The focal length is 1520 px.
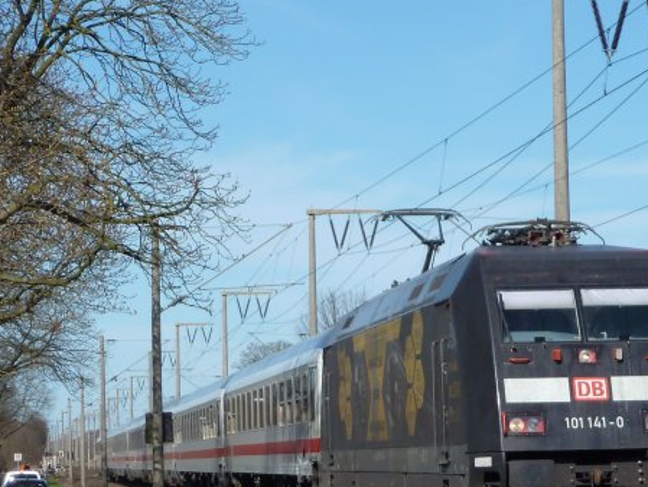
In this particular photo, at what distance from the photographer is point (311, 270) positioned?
40.4 m

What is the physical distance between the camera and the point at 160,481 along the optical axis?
3390 cm

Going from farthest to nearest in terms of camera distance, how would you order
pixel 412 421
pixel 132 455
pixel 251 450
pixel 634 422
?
pixel 132 455
pixel 251 450
pixel 412 421
pixel 634 422

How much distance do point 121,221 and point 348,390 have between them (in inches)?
236

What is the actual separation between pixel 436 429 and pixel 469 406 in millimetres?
1474

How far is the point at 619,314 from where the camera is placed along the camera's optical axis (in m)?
17.0

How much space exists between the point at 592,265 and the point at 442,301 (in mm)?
1924

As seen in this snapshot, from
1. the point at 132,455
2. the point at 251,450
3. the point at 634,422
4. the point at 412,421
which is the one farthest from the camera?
the point at 132,455

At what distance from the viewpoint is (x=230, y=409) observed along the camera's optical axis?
4303 cm

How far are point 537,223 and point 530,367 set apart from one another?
3182mm

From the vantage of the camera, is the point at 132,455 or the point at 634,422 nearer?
the point at 634,422

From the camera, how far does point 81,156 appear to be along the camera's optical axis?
20.2 m

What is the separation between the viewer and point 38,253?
892 inches

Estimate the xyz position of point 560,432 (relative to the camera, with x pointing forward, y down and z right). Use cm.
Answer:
(1638, 205, 257)

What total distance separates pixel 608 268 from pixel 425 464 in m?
3.62

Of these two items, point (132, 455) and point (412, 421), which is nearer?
point (412, 421)

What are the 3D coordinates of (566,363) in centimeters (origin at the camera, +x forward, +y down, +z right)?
(1658, 132, 266)

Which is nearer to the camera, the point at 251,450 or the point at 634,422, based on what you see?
the point at 634,422

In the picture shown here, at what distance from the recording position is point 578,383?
54.3 feet

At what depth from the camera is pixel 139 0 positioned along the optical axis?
2266 centimetres

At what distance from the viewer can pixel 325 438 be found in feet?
88.8

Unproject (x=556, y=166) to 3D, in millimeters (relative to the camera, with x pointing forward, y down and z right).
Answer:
(21929, -1106, 3364)

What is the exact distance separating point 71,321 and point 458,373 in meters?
22.0
